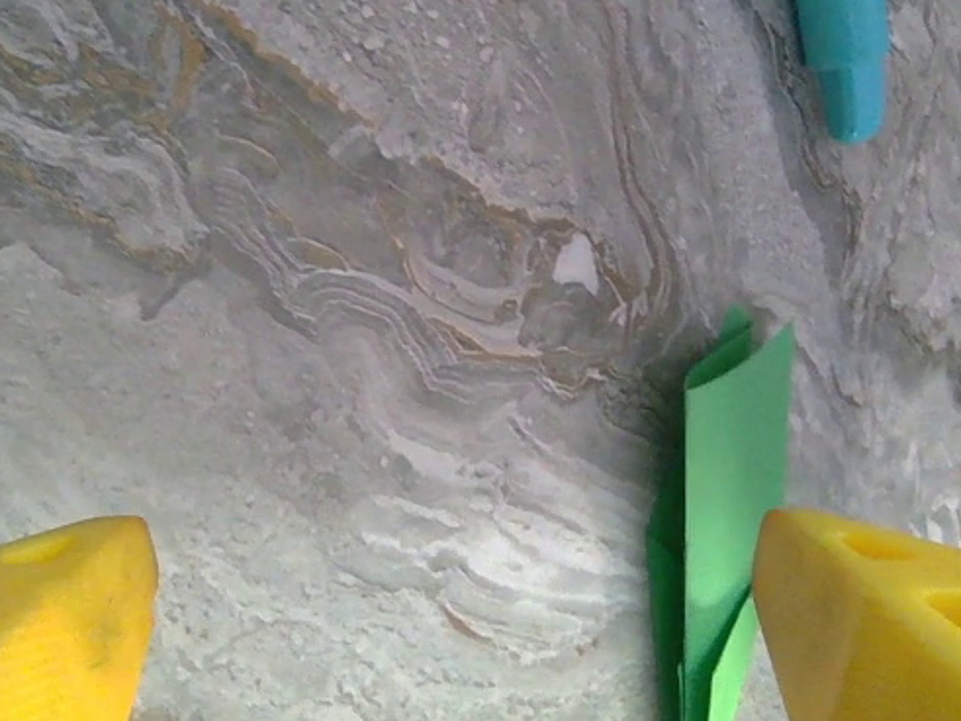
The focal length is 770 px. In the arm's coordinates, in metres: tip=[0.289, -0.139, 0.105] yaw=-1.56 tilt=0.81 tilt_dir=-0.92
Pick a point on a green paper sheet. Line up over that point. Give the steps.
Green paper sheet: at (715, 500)
Going straight down, the gripper lands at: (172, 431)
Gap right in the image: about 0.191 m
Gap up in the image: about -0.050 m
Image right, in the arm's axes = (cos(yaw), sin(yaw)) = (cos(-1.56), sin(-1.56)) = (0.011, -1.000)
Image up, in the arm's axes = (-sin(yaw), cos(yaw)) = (1.000, 0.011)
Move = gap right * image right + gap up * image up = 0.191 * (0.011, -1.000) + (-0.050) * (1.000, 0.011) = (-0.048, -0.192) m
Target = tip + move = (0.289, -0.139) + (-0.048, -0.192) = (0.241, -0.331) m
Distance to move = sqrt((-0.048)^2 + (-0.192)^2) = 0.198 m
Lined up already (within 0.02 m)? 0.198 >= 0.02, so no
